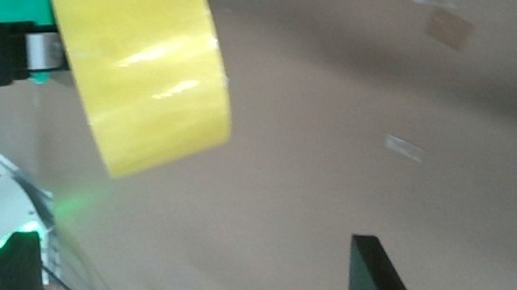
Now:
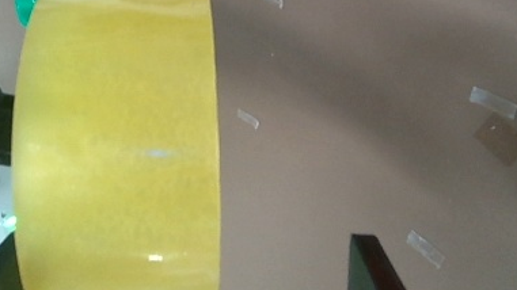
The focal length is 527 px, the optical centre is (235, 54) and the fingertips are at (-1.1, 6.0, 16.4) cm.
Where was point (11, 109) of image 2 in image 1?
[24, 33]
